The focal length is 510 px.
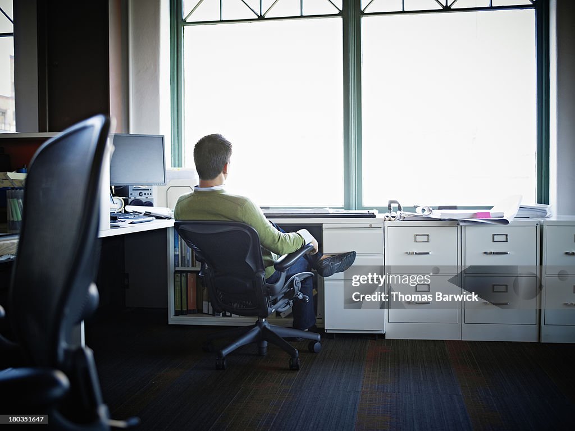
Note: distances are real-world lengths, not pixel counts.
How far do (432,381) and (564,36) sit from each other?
2.43m

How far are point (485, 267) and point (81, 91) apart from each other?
291cm

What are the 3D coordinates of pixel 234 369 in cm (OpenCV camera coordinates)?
(-26, 76, 251)

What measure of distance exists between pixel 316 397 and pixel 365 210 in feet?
5.00

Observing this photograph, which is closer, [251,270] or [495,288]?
[251,270]

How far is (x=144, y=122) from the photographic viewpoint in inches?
146

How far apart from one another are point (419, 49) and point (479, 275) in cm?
165

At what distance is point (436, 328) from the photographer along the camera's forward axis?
2.98m

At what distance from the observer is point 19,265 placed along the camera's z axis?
1.07 metres

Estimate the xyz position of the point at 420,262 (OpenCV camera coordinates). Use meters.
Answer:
(0.78, 0.28, 2.99)

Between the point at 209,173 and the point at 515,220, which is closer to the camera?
the point at 209,173

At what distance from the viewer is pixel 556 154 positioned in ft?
10.8

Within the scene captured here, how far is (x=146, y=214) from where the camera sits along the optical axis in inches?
119

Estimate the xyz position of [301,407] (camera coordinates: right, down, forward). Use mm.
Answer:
(56, 776, 2053)

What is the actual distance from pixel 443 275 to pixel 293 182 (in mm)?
1297

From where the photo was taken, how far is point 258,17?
12.3ft

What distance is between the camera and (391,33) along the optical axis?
3613mm

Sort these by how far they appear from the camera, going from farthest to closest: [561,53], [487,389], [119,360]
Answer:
[561,53] → [119,360] → [487,389]

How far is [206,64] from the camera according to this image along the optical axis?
3.82 m

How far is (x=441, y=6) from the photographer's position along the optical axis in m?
3.55

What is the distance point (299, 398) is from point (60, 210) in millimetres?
1540

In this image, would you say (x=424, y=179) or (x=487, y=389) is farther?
(x=424, y=179)

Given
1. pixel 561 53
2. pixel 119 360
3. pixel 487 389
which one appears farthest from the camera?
pixel 561 53
